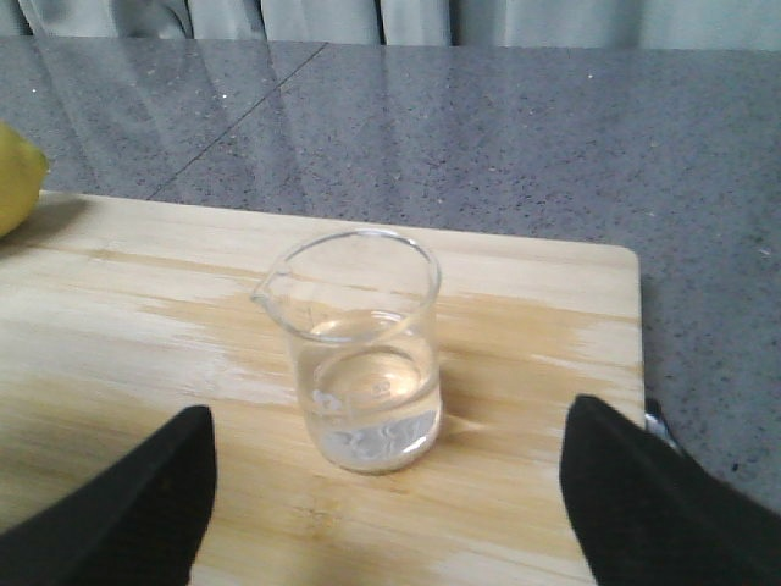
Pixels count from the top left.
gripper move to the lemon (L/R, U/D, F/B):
left: 17.4 centimeters, up: 2.3 centimeters and forward: 19.0 centimeters
